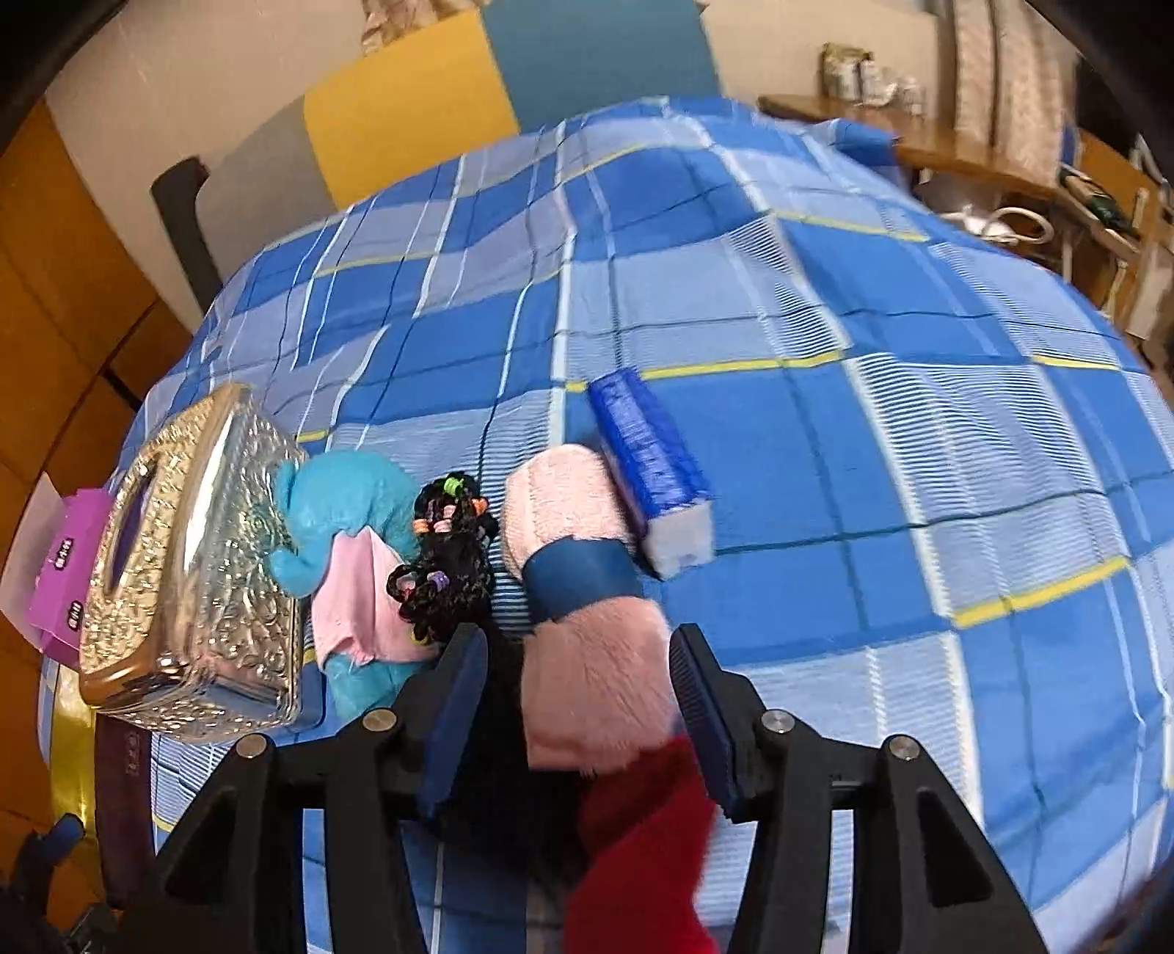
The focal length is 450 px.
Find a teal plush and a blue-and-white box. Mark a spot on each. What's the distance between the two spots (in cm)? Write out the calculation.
Teal plush: at (344, 500), depth ≈ 17.6 cm
Blue-and-white box: at (646, 456), depth ≈ 15.6 cm
Gap across the image ≈ 12.5 cm
Depth gap = 17.6 - 15.6 = 2.0 cm
Distance = √(gap across the image² + depth gap²) = √(12.5² + 2.0²) = 12.7 cm
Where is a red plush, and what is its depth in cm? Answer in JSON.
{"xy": [646, 829], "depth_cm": 10.6}
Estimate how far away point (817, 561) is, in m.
0.170
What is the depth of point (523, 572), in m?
0.169
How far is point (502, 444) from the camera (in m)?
0.244
